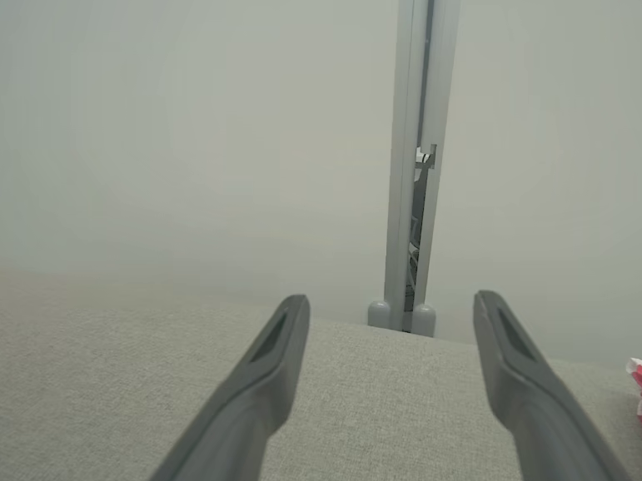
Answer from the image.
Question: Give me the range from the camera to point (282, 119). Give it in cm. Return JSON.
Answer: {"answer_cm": 63.3}

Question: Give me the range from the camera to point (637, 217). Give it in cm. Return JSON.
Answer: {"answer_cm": 49.8}

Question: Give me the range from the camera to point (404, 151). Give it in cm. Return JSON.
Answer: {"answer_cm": 58.9}

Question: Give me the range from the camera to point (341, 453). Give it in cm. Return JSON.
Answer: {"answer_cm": 24.5}

